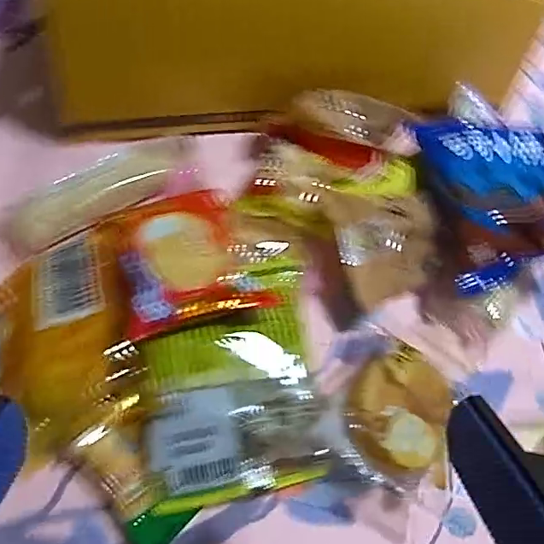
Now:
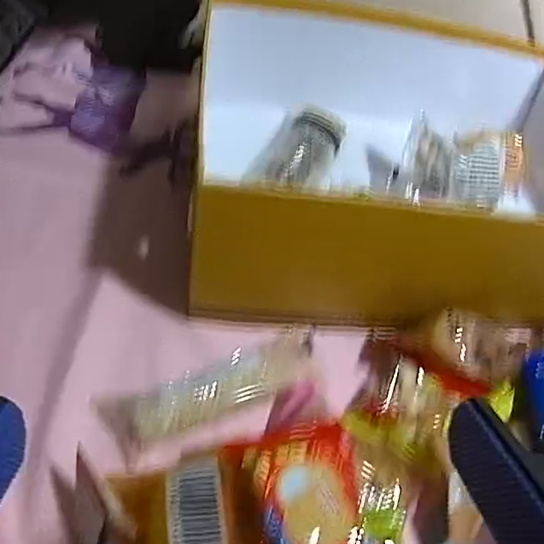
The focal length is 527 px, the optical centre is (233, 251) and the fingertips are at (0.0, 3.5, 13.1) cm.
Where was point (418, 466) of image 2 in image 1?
[309, 230]
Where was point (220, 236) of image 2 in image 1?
[77, 31]
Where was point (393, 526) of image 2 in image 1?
[284, 282]
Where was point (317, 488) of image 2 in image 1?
[182, 233]
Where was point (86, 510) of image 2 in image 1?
out of view
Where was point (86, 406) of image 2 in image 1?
out of view
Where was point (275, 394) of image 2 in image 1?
[152, 179]
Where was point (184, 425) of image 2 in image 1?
[66, 220]
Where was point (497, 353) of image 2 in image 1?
[385, 127]
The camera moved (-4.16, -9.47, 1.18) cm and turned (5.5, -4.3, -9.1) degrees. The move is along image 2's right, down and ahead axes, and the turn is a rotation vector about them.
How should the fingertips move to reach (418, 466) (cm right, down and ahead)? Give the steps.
Same point in image 1: (309, 230)
Lens distortion: too large to triangulate
Depth by eye ≈ 25.8 cm
Right of the camera ≈ 10.1 cm
Down from the camera ≈ 11.8 cm
From the fingertips = (right, down, depth) − fingertips = (10.1, 11.8, 25.8) − (0.0, 3.5, 13.1) = (10.1, 8.3, 12.7) cm
Is that point where the fingertips would close? no
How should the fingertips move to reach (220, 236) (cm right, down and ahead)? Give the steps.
Same point in image 1: (77, 31)
Lens distortion: too large to triangulate
Depth by eye ≈ 25.8 cm
Right of the camera = (x − centre x) × depth ÷ focal length = (220 − 233) × 25.8 ÷ 527 = -0.6 cm
Down from the camera = (y − centre y) × depth ÷ focal length = (236 − 251) × 25.8 ÷ 527 = -0.7 cm
From the fingertips = (right, down, depth) − fingertips = (-0.6, -0.7, 25.8) − (0.0, 3.5, 13.1) = (-0.6, -4.2, 12.7) cm
Is that point where the fingertips would close? no
